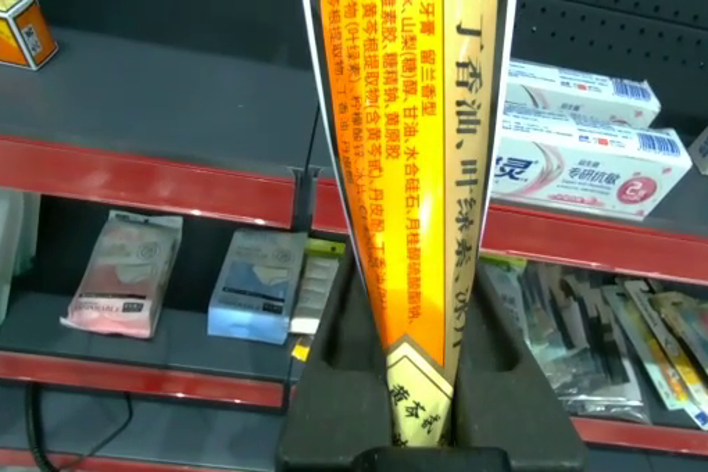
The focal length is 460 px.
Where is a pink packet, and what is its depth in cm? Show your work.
Location: (115, 303)
Opposite edges: (91, 262), (166, 283)
Apparent size = √((166 − 91)² + (283 − 262)²) = 78 px
Real size ≈ 11.7 cm
Distance from the camera = focal length × real size ÷ apparent size = 460 × 11.7 ÷ 78 = 69.0 cm
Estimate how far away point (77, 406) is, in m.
0.990
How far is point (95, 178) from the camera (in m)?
0.343
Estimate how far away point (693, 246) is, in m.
0.373
